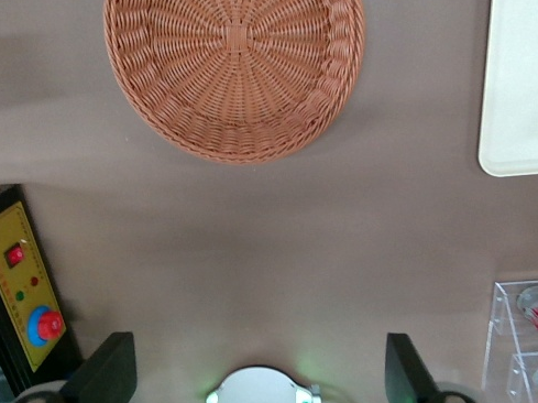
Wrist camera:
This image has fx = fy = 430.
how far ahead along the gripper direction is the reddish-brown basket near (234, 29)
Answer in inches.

15.3

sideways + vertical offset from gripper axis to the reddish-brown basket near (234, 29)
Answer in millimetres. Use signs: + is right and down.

[-59, -200]

